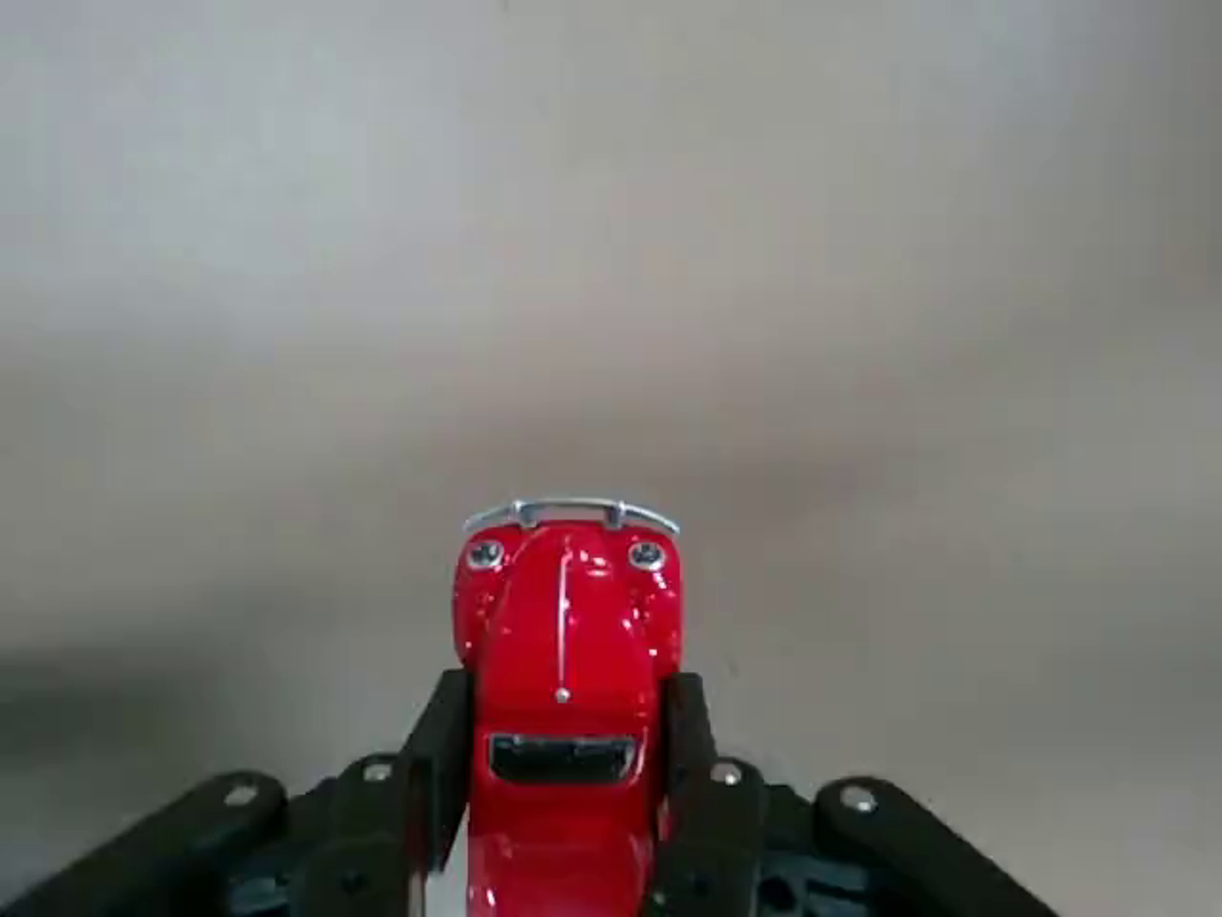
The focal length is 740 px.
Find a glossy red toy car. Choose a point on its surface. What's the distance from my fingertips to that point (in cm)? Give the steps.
Where the fingertips would meet: pixel (575, 709), depth ≈ 15.6 cm
Glossy red toy car: pixel (566, 597), depth ≈ 14.1 cm
Forward = object depth - fingertip depth = 14.1 - 15.6 = -1.5 cm
Right of the fingertips ≈ -0.1 cm
Down from the fingertips ≈ -2.6 cm
Distance = sqrt(forward^2 + right^2 + down^2) = sqrt((-1.5)^2 + (-0.1)^2 + (-2.6)^2) = 3.0 cm
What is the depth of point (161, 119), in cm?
27.7
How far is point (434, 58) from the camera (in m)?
0.281
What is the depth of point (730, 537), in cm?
34.1
